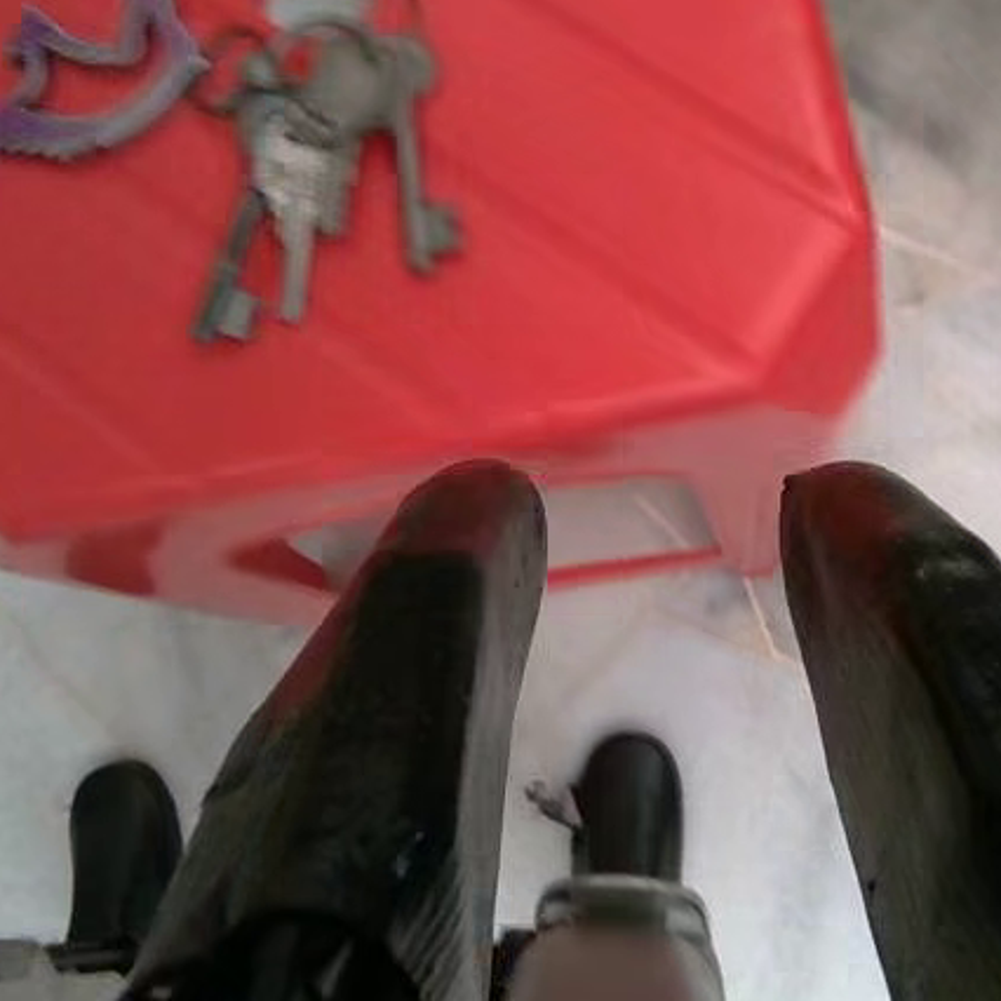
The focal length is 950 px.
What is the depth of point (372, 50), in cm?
23.8
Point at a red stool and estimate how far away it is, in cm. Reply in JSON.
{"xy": [652, 308], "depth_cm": 22.7}
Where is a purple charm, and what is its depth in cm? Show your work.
Position in the image: (19, 130)
Endpoints: (4, 99), (190, 33)
Size in the image = √((190 - 4)² + (99 - 33)²) = 197 px
True size ≈ 5.1 cm
Depth = focal length × true size / size in the image = 950 × 5.1 / 197 = 24.6 cm
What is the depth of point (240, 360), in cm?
22.9
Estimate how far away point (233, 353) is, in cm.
22.9
